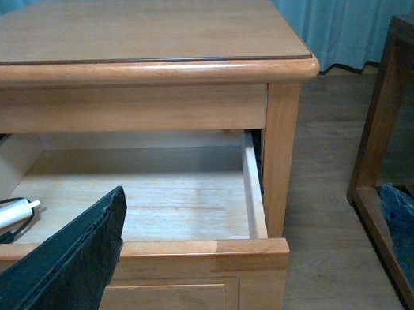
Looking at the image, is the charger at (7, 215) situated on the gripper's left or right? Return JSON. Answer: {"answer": "left"}
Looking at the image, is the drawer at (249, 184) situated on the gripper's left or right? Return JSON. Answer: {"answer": "right"}
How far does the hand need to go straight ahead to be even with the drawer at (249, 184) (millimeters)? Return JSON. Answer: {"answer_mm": 201}
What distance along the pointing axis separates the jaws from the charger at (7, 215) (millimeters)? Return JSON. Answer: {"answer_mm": 189}
